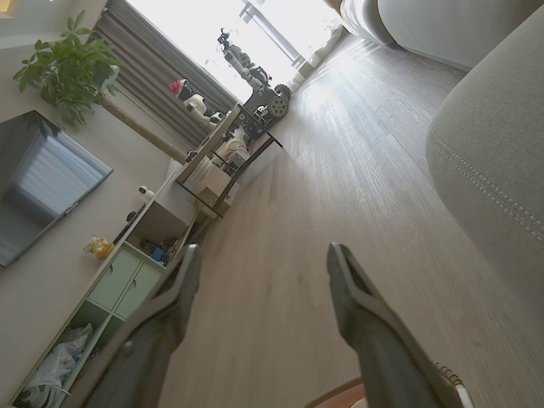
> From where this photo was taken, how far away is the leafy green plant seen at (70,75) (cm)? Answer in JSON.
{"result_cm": 291.3}
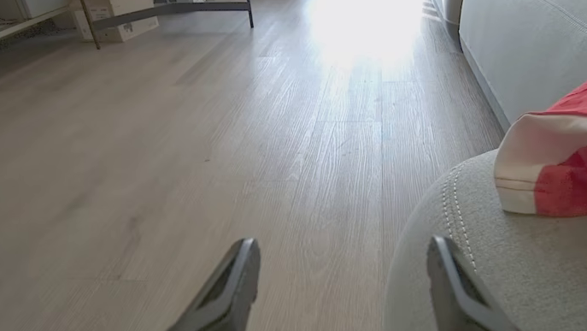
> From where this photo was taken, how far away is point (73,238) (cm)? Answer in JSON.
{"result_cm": 86.2}
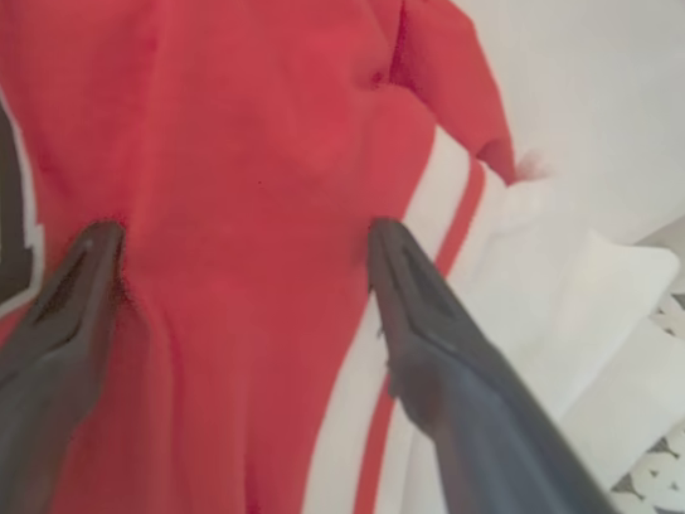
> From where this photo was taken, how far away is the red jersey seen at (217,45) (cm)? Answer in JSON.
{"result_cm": 9.1}
